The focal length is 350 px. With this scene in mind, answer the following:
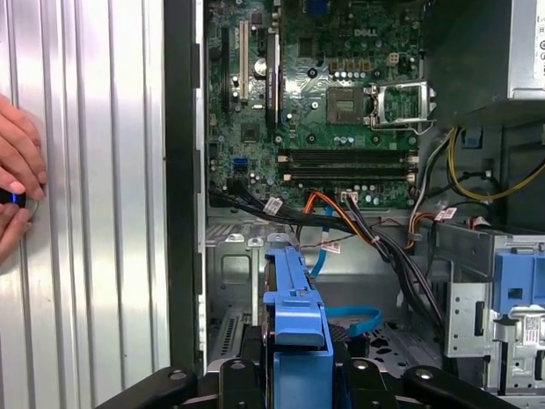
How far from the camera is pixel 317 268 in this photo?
1.191 ft

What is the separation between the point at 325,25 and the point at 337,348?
0.37 m

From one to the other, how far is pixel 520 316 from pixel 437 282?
9.2 cm

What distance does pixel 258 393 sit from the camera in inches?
3.71

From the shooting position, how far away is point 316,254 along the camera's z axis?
370mm

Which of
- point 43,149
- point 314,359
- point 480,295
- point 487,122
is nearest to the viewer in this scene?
point 314,359

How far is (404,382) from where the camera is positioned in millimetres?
110

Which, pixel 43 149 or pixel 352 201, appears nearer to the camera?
pixel 352 201

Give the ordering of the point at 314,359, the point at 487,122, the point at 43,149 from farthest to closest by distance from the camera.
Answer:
the point at 43,149 > the point at 487,122 > the point at 314,359

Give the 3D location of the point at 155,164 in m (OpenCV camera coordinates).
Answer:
(-0.143, -0.049, 0.424)

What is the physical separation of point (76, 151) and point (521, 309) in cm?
48.3

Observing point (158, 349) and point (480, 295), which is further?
point (158, 349)

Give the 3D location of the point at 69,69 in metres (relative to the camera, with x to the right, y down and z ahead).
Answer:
(-0.245, -0.163, 0.416)

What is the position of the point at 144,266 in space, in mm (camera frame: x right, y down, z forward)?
(-159, 78, 431)

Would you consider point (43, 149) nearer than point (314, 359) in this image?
No

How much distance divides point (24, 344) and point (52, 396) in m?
0.08

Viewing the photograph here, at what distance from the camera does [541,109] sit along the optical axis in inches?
11.84

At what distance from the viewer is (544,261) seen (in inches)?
10.41

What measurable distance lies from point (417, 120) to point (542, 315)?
0.22m

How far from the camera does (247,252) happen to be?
429 mm

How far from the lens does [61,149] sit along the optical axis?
0.42m

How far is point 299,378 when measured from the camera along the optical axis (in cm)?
12.4

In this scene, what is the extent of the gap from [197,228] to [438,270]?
0.824 feet
